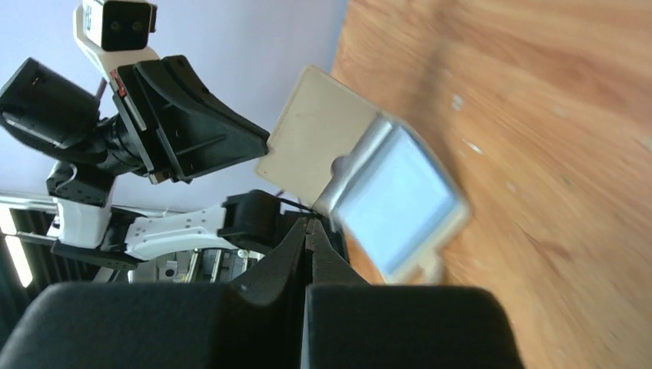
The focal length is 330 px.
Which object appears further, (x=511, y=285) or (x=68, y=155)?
(x=68, y=155)

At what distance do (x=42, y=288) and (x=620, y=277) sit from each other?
4352 mm

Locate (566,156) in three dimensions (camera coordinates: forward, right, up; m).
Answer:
(0.136, 0.101, 0.011)

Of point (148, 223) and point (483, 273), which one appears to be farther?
point (148, 223)

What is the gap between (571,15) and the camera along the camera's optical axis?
0.466 feet

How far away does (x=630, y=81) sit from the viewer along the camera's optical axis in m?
0.12

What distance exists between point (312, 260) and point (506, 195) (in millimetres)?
121

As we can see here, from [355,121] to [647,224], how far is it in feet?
0.55

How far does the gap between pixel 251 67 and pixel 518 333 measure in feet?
2.18

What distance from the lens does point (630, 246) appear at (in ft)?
0.35

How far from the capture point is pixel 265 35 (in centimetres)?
65.4

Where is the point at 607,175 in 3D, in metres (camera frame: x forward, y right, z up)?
(0.118, 0.103, 0.002)

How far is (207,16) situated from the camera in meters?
0.63

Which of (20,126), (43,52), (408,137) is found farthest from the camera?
(43,52)

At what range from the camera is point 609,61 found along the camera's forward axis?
123mm

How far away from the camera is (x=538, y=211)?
0.14 m

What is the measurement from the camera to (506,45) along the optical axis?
18.0cm

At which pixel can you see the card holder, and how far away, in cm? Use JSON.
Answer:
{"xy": [323, 146], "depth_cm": 25.4}
